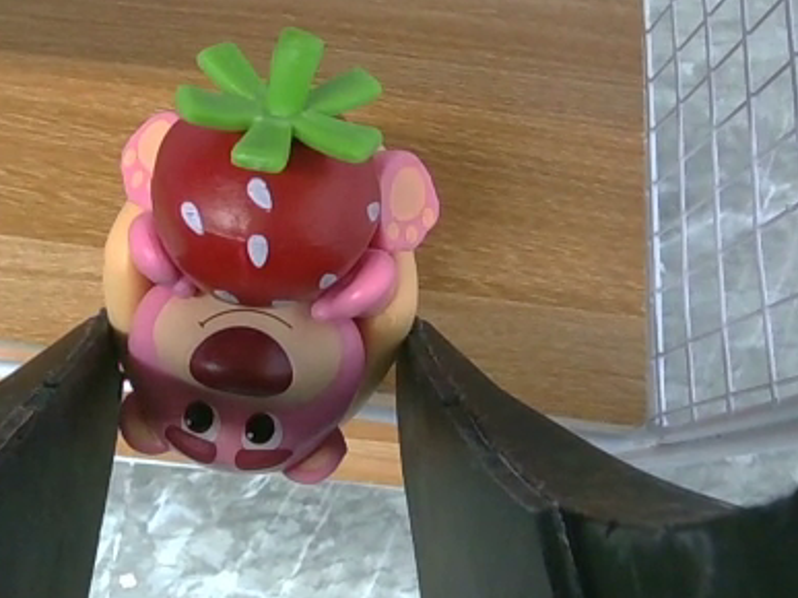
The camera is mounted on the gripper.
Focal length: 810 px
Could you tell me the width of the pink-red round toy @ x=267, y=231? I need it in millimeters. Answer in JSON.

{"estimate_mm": 50}

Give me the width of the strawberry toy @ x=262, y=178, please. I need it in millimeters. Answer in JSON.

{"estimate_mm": 32}

